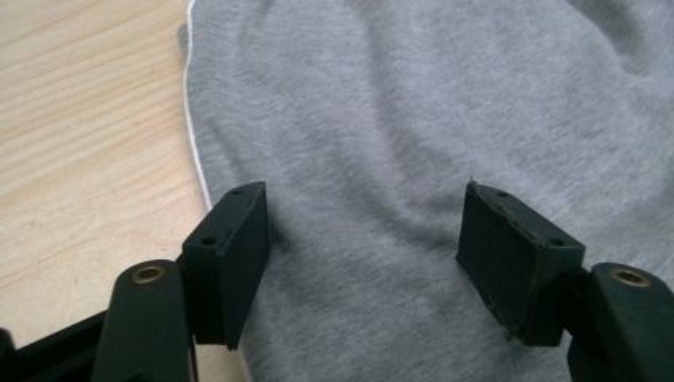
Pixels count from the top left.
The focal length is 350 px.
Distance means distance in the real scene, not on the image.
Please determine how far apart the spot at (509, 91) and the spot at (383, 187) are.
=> Estimated: 7 cm.
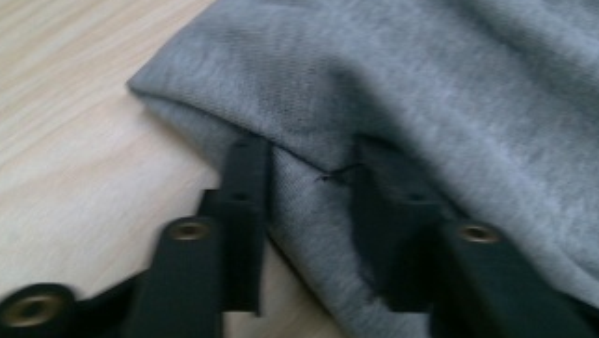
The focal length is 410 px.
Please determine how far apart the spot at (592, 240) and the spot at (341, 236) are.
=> Estimated: 6 cm.
